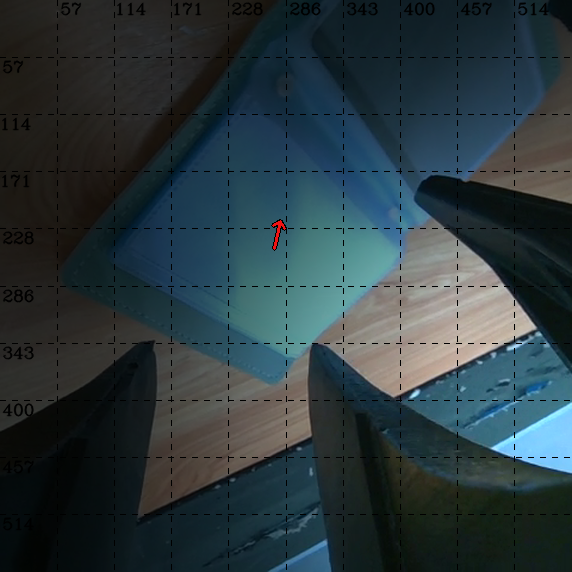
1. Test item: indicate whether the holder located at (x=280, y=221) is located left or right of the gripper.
Right
